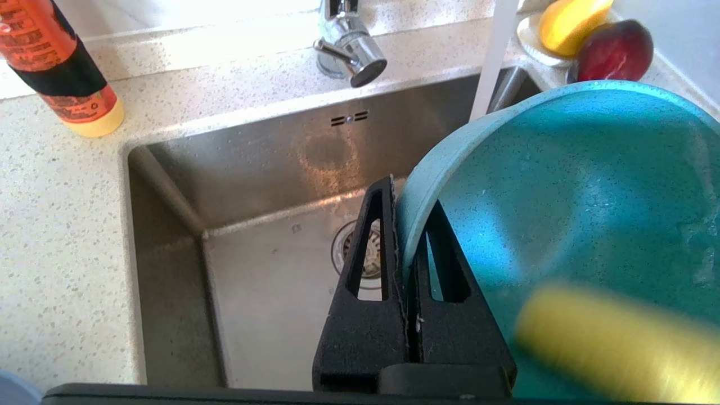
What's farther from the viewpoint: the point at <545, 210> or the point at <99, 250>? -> point at <99, 250>
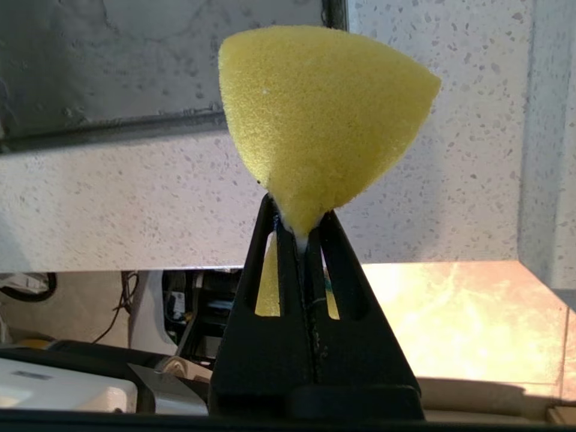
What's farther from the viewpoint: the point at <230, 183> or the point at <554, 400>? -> point at <554, 400>
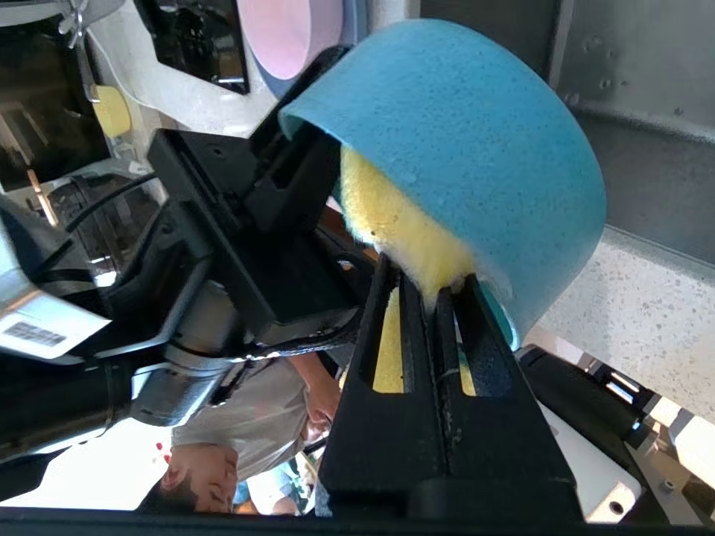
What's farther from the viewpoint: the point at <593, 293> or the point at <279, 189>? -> point at <593, 293>
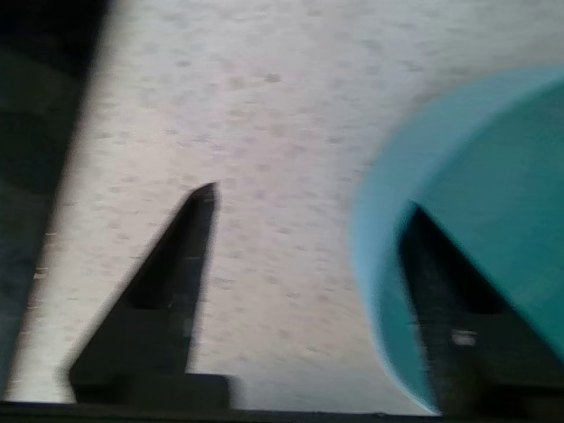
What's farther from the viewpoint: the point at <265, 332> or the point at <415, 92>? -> point at <265, 332>
